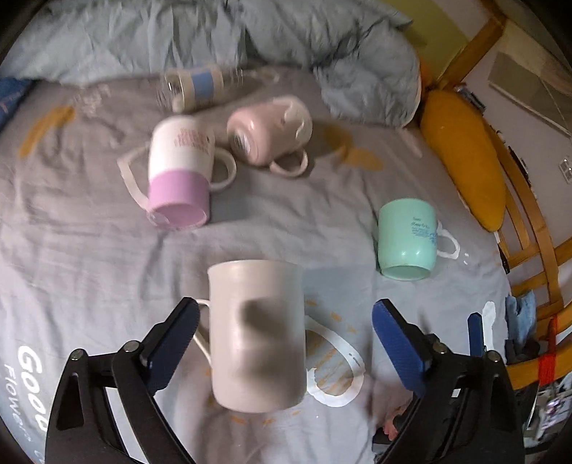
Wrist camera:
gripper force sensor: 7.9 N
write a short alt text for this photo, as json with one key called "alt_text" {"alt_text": "a black gripper reaching toward one of several pastel mugs scattered on grey fabric"}
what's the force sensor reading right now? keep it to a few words 7.9 N
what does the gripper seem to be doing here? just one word grasping
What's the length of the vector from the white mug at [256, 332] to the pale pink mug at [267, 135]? 20.6 cm
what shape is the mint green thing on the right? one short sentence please it's roughly a cylinder with rounded edges.
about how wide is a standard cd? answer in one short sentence a standard cd is about 12 cm across.
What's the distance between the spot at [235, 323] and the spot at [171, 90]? 32.6 cm
